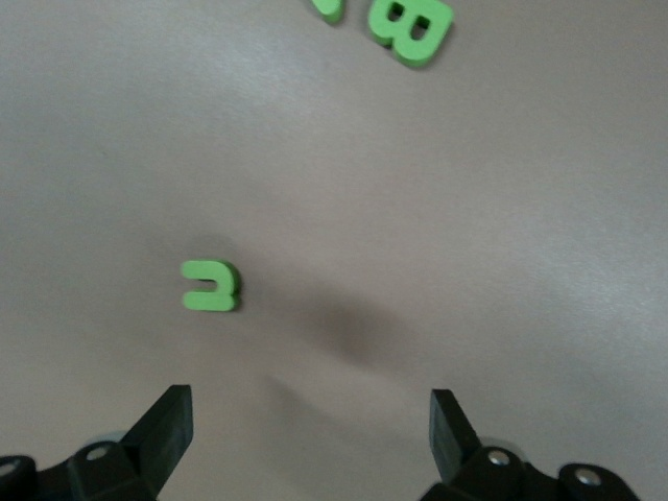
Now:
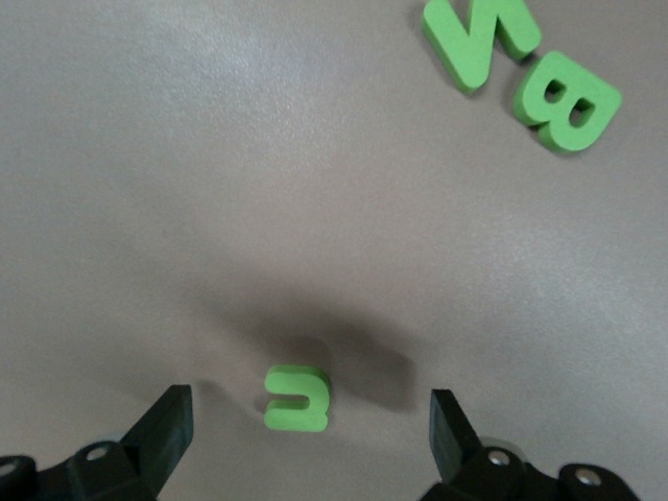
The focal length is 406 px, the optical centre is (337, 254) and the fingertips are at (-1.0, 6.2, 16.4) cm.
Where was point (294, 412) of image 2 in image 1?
[206, 295]
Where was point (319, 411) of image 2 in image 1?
[225, 293]
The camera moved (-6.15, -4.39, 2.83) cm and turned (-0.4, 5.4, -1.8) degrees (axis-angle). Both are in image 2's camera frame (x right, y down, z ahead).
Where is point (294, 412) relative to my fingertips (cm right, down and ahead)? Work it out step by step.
Same point in image 1: (206, 295)
Lens distortion: small
With the camera's turn undone = (206, 295) rotated by (0.4, -5.4, 1.8) degrees = (161, 289)
Parallax in x = 161 - 294 = -133 px
Pixels from centre = 161 - 337 = -176 px
Depth = (focal length · move right - pixels from centre · move ahead) / parallax = (406 · (-6.15) - (-176) · 2.83) / (-133) = (-2496.9 - (-498.08)) / (-133) = -1998.82 / (-133) = 15.0 cm
Right of the camera = (x - centre x) · depth / focal length = (294 - 337) · 15.0 / 406 = -1.6 cm
Down from the camera = (y - centre y) · depth / focal length = (412 - 254) · 15.0 / 406 = 5.8 cm
From the fingertips = (right, down, depth) - fingertips = (-1.6, 5.8, 15.0) - (-1.0, 6.2, 16.4) = (-0.6, -0.4, -1.4) cm
Between the fingers? yes
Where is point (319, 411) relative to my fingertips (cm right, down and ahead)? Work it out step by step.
Same point in image 1: (225, 293)
Lens distortion: small
With the camera's turn undone = (225, 293) rotated by (0.4, -5.4, 1.8) degrees = (182, 287)
Parallax in x = 182 - 319 = -137 px
Pixels from centre = 182 - 337 = -155 px
Depth = (focal length · move right - pixels from centre · move ahead) / parallax = (406 · (-6.15) - (-155) · 2.83) / (-137) = (-2496.9 - (-438.65)) / (-137) = -2058.25 / (-137) = 15.0 cm
Right of the camera = (x - centre x) · depth / focal length = (319 - 337) · 15.0 / 406 = -0.7 cm
Down from the camera = (y - centre y) · depth / focal length = (411 - 254) · 15.0 / 406 = 5.8 cm
From the fingertips = (right, down, depth) - fingertips = (-0.7, 5.8, 15.0) - (-1.0, 6.2, 16.4) = (0.3, -0.4, -1.4) cm
Between the fingers? yes
